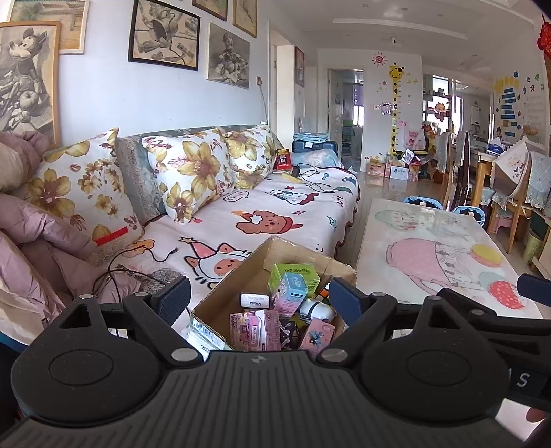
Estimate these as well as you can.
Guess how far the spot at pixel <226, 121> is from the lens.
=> ~1.58 m
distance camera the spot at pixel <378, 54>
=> ~3.12 m
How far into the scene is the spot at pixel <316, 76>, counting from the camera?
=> ~3.54 m
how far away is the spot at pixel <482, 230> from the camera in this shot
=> ~0.69 m
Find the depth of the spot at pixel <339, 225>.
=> ~1.02 m
